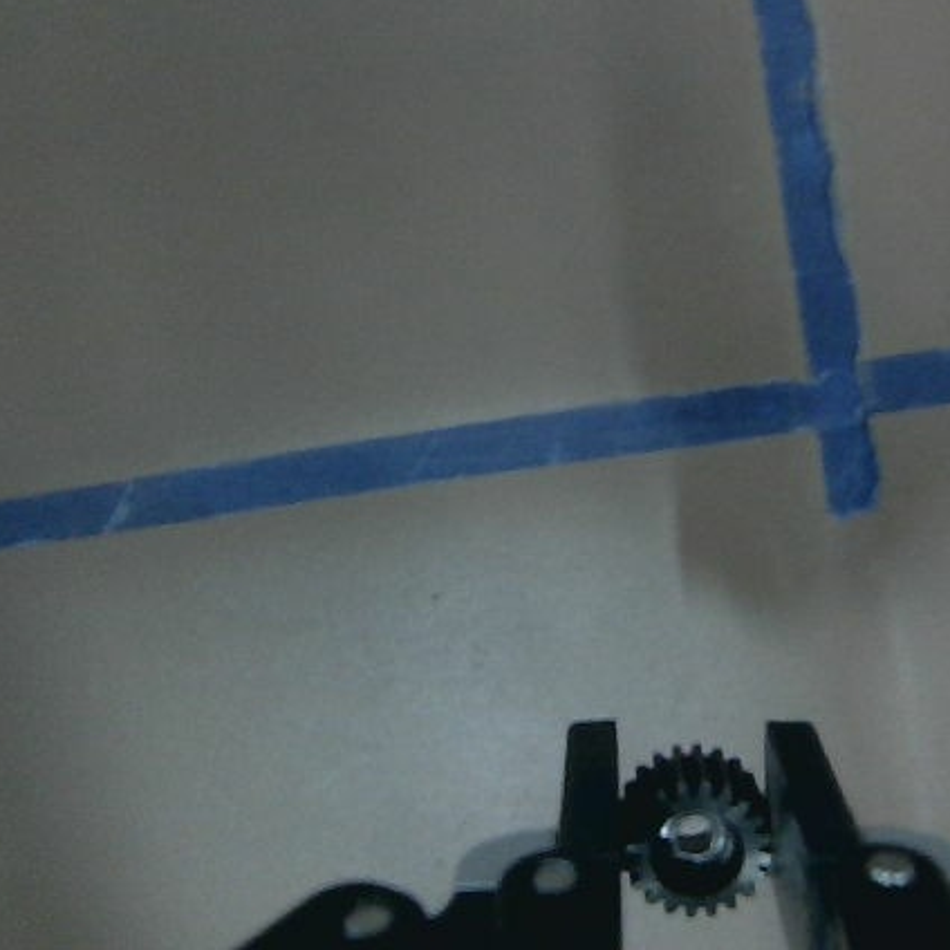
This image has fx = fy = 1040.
**Question:** Work out how the tool tip must move in its own frame to touch the bearing gear. [centimeters] Use signs: + is left and down and forward.
**Answer:** +0.0, +0.0, -0.7

